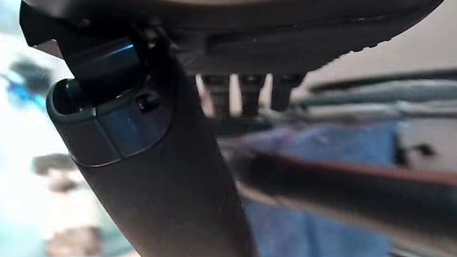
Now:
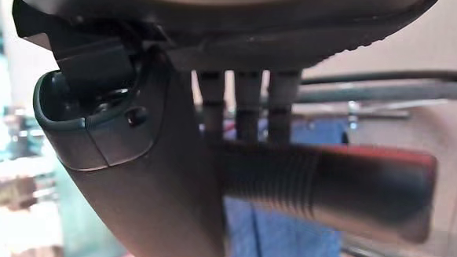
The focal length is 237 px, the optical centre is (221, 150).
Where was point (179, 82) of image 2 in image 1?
on the gripper
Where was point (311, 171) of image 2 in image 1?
moved
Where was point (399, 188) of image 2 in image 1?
moved
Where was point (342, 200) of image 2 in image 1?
moved
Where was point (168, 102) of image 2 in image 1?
on the gripper
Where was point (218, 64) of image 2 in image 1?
on the gripper
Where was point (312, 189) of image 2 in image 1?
moved
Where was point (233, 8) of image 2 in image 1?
on the gripper
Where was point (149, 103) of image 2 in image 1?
on the gripper
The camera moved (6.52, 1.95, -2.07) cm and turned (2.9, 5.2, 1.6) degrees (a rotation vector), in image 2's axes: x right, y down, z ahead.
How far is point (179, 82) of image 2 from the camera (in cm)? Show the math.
In image 1: it moves with the camera, so can't triangulate
Depth ~ 6.9 cm
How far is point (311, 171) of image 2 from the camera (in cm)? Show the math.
In image 1: it moved, so can't triangulate
Depth ~ 8.8 cm
